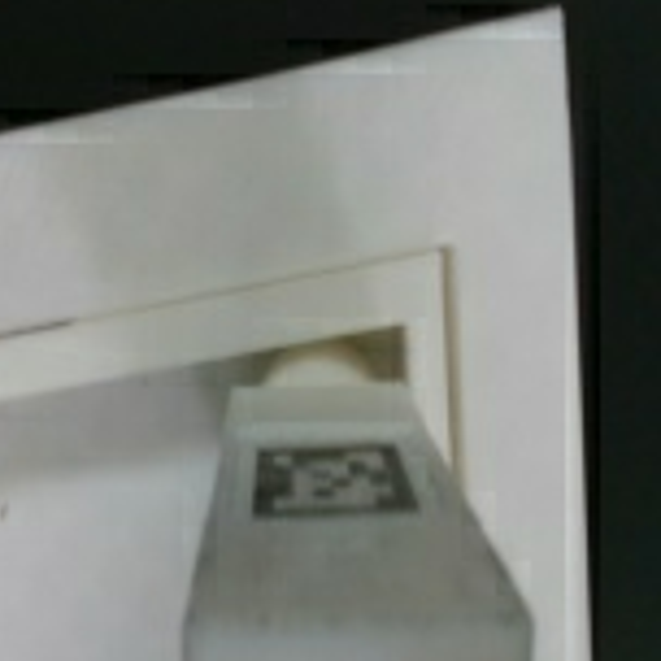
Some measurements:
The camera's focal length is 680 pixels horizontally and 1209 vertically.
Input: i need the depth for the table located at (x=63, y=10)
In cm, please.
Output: 14.6cm
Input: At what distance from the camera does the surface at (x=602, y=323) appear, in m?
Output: 0.150m
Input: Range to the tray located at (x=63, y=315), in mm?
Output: 121mm
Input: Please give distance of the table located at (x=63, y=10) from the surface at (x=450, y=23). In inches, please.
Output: 3.2in
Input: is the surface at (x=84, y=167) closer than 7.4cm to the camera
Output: nope
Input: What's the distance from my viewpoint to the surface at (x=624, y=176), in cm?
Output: 14.7cm
